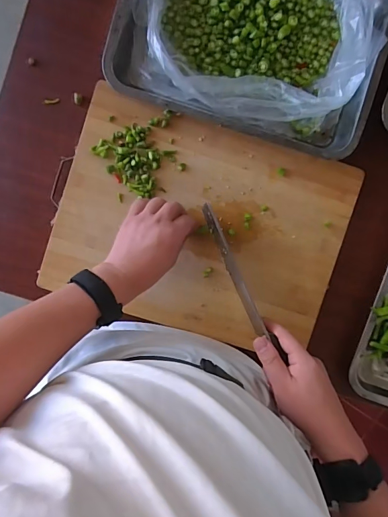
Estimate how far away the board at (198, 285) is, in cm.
53.3
